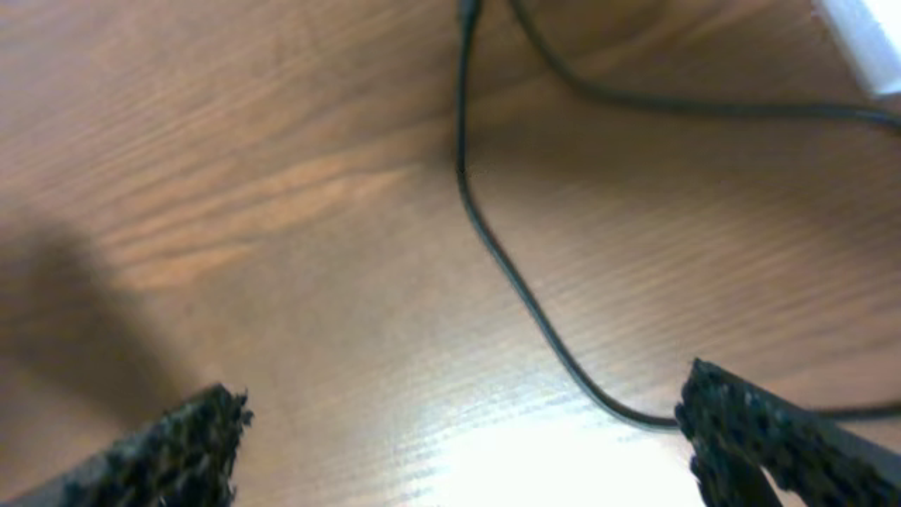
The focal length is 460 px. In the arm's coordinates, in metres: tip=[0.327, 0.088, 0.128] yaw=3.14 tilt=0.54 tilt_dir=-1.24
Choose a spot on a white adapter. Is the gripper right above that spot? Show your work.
White adapter: pixel (870, 27)
Spot straight below the gripper: (501, 342)
Error right in the image ~ 0.154 m
Error up in the image ~ 0.133 m
Image right, in the arm's axes = (cos(yaw), sin(yaw)) = (cos(3.14), sin(3.14)) = (-1.000, 0.002)
Image up, in the arm's axes = (-sin(yaw), cos(yaw)) = (-0.002, -1.000)
Move = error right * image right + error up * image up = 0.154 * (-1.000, 0.002) + 0.133 * (-0.002, -1.000) = (-0.154, -0.133) m
Target = tip + move = (0.327, 0.088) + (-0.154, -0.133) = (0.173, -0.045) m
Length of the move = sqrt((-0.154)**2 + (-0.133)**2) = 0.203 m
Lined up (within 0.02 m)? 0.203 >= 0.02, so no
